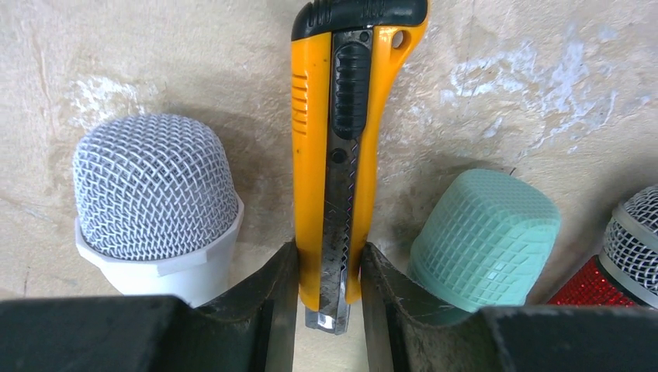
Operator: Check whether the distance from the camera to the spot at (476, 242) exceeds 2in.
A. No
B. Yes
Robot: B
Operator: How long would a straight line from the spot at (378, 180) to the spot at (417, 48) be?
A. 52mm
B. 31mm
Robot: A
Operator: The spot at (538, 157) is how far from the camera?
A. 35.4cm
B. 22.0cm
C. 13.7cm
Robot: C
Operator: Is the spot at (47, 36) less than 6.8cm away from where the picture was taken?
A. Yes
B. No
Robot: B
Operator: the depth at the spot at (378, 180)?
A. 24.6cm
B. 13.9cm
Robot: B
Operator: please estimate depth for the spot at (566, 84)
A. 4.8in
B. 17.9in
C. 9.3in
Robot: A
